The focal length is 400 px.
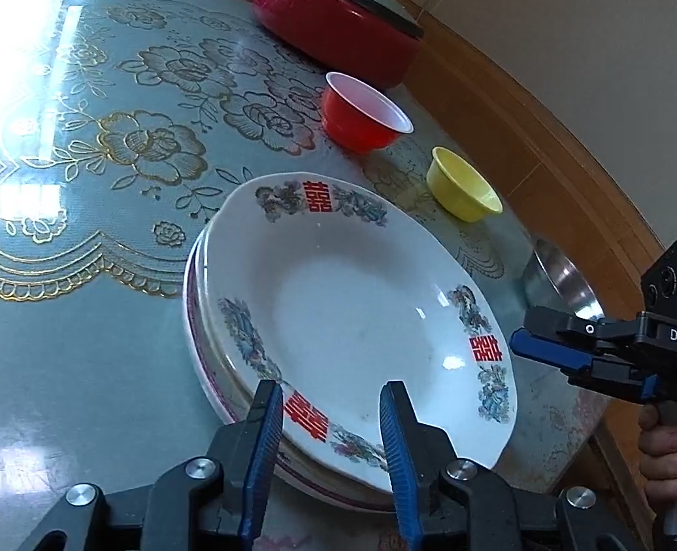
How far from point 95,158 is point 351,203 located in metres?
0.182

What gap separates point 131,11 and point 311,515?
602 mm

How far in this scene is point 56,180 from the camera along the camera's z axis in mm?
201

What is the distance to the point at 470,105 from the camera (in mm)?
1448

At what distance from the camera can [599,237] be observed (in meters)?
1.107

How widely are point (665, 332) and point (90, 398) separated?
284mm

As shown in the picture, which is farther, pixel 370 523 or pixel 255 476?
pixel 370 523

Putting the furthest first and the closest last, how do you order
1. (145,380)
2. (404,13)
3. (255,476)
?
(404,13) → (145,380) → (255,476)

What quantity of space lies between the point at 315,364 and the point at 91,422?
116 mm

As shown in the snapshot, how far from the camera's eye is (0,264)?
0.151 meters

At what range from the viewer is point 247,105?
1.278 feet

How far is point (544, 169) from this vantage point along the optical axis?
124.6 centimetres

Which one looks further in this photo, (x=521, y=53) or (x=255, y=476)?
(x=521, y=53)

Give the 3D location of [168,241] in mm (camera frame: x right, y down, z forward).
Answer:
(-102, -21, 226)

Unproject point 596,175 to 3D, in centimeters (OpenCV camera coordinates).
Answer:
(85.4, -33.7, 110.5)

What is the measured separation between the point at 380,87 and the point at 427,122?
0.128m

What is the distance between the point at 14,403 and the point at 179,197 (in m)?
0.171

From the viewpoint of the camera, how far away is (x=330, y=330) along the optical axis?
22.6 cm

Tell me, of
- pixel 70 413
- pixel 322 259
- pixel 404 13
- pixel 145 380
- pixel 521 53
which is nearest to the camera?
pixel 70 413

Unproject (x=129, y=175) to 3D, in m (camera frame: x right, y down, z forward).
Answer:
(-0.141, -0.069, 0.240)

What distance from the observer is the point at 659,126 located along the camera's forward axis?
92.0 centimetres

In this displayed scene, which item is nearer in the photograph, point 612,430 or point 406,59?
point 406,59

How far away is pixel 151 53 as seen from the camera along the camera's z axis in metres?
0.358
